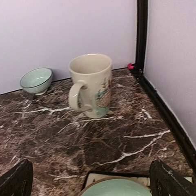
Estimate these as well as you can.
the small green bowl at column 36, row 79 horizontal offset from tool tip: Left by 19.0 centimeters.
forward distance from the fingertips along the gripper's pointing direction to the cream mug at column 90, row 86: 19.4 centimeters.
